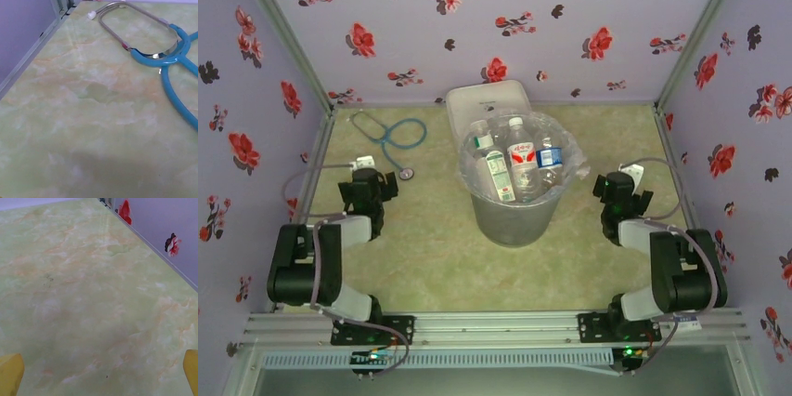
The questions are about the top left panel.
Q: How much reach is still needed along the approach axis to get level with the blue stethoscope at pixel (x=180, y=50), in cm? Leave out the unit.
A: 19.2
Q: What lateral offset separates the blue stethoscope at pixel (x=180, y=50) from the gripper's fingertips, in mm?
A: 78 right
